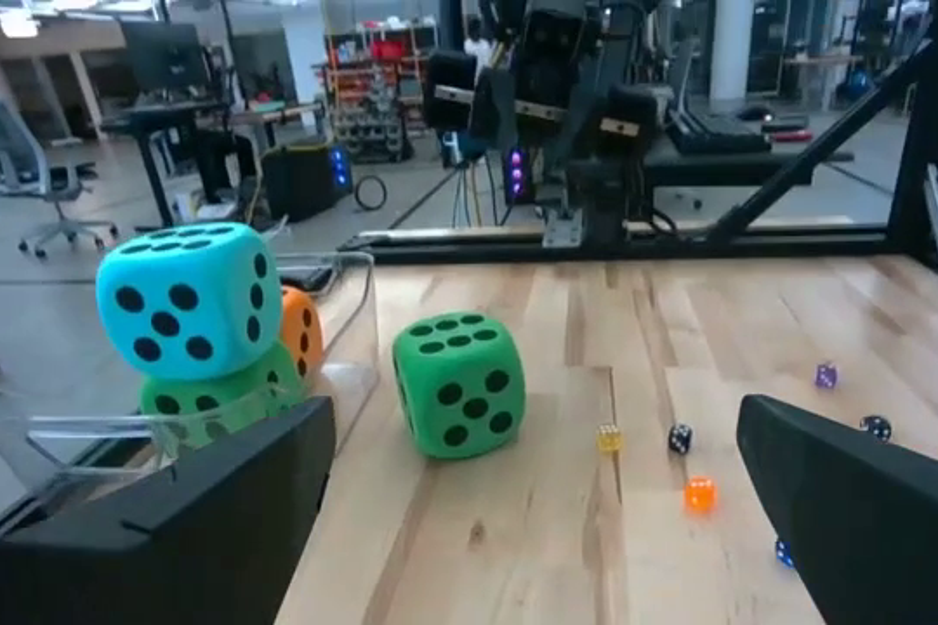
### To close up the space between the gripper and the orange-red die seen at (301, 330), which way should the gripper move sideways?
Left

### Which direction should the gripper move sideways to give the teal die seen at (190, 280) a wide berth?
Right

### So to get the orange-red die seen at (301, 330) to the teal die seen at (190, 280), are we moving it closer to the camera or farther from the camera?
Closer

